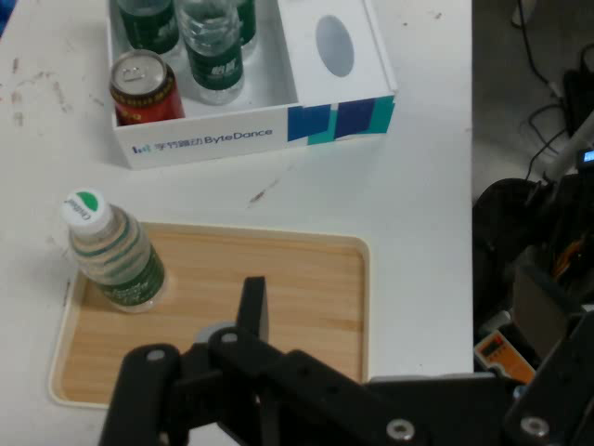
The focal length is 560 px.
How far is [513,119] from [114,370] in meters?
1.107

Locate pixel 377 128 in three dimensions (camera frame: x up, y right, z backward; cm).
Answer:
(10.8, 9.3, -65.3)

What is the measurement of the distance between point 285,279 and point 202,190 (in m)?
0.140

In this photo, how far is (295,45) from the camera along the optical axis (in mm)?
623

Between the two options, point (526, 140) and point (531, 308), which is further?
point (526, 140)

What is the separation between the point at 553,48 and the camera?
4.664 ft

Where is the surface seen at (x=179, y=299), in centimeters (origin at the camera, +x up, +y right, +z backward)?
(-7.9, -11.9, -56.9)

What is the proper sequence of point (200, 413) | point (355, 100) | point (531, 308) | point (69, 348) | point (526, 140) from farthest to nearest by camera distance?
point (526, 140), point (355, 100), point (69, 348), point (531, 308), point (200, 413)

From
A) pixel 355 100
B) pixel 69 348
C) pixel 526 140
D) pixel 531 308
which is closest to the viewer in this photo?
pixel 531 308

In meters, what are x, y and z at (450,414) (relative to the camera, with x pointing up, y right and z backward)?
(-0.037, 0.029, -0.109)

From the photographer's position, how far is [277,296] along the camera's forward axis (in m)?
0.572

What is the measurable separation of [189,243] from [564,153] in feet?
2.752

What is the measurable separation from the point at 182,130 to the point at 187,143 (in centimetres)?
2.4

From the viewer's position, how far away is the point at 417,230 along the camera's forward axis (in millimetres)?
614

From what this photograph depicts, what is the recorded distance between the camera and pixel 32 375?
536 millimetres

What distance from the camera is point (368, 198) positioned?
0.629 metres

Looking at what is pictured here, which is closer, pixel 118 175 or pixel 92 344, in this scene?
pixel 92 344

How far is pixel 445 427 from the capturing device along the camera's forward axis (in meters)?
0.105

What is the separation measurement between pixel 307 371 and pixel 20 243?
56.0 cm

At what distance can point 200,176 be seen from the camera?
2.081 feet

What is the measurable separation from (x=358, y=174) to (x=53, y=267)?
342 mm

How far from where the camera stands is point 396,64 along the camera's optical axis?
28.05 inches

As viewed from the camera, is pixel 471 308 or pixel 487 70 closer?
pixel 471 308
